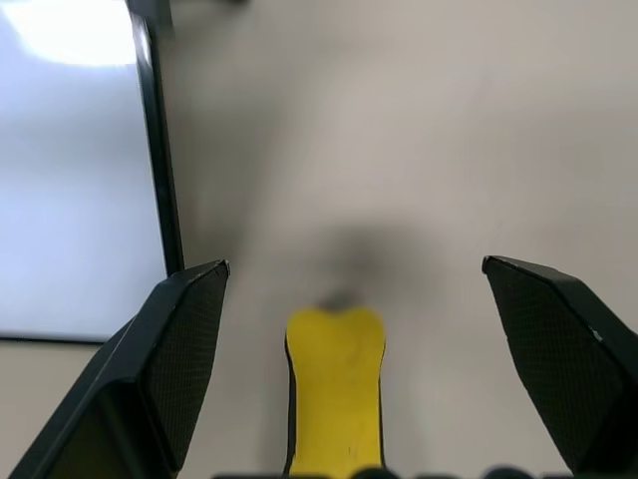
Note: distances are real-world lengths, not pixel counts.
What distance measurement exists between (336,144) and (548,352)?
0.337ft

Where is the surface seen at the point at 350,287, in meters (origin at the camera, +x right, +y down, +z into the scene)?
(0.015, 0.019, 0.161)

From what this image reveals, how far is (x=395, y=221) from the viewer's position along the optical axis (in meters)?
0.162

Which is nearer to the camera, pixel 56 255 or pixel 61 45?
pixel 61 45

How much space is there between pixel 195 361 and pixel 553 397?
0.231ft

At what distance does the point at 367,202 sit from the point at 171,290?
0.100 m

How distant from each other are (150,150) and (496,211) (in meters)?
0.133

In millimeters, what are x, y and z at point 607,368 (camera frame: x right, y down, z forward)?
(46, 20, 61)

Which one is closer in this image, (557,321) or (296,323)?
(557,321)

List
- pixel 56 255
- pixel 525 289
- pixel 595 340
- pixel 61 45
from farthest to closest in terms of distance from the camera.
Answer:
1. pixel 56 255
2. pixel 61 45
3. pixel 525 289
4. pixel 595 340

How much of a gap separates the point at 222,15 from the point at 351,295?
0.372ft

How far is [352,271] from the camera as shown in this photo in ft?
0.530

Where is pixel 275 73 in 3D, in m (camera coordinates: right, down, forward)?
(-0.014, -0.059, 0.139)

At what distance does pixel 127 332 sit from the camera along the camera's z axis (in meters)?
0.066

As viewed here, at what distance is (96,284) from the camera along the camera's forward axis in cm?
14.6

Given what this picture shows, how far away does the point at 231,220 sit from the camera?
0.497ft

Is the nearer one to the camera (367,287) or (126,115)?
(126,115)

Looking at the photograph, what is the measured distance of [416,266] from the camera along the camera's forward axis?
160mm

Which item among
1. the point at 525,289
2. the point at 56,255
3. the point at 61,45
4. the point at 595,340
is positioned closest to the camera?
the point at 595,340

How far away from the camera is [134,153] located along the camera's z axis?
0.125 meters

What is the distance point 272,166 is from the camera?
14.9 cm

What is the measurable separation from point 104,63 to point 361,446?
0.149m

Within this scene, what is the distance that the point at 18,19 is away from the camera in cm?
11.3
